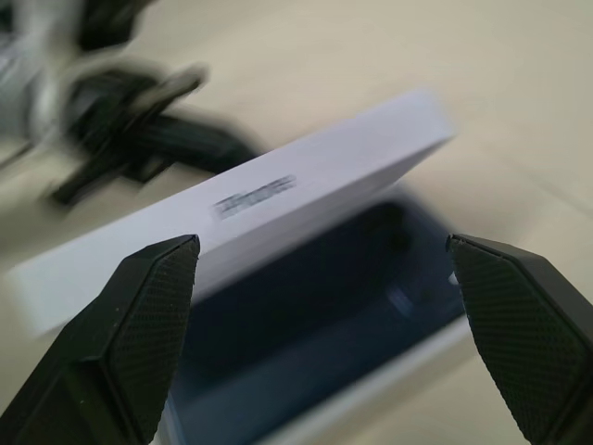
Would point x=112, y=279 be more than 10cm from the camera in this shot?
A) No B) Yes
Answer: A
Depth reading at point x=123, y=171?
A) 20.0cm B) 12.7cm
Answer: A
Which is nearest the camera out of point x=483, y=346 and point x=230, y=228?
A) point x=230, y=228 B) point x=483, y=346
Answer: B
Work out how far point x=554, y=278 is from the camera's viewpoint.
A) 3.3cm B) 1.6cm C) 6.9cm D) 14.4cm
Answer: C
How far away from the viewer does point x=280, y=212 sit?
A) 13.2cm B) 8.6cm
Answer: A
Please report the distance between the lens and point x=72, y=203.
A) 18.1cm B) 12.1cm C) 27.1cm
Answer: A
